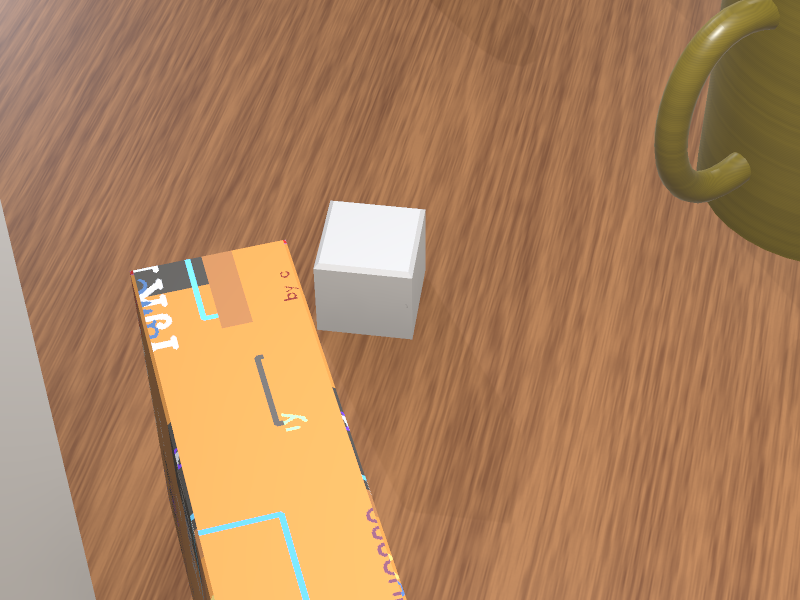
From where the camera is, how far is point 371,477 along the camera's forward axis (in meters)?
0.506

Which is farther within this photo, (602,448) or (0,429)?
(602,448)

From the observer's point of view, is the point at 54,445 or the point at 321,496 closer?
the point at 54,445

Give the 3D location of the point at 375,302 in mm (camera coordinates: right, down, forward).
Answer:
(-7, 1, 530)

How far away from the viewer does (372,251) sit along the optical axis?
526mm

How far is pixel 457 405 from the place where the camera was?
0.524m

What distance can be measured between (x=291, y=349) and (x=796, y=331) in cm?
19.5

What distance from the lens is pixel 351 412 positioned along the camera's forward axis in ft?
1.714

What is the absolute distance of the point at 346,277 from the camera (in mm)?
524

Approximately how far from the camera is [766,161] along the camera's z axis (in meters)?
0.543

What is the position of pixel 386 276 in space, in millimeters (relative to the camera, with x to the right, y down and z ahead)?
(-4, -7, 521)

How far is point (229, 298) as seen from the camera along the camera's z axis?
1.394 ft

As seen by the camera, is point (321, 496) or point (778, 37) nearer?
point (321, 496)

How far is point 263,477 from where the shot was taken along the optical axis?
0.388 m

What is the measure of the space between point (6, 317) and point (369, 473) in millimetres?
193

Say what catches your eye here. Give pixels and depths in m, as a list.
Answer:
- block (370,269): 0.522 m

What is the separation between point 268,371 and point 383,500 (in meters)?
0.103

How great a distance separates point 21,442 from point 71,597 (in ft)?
0.186
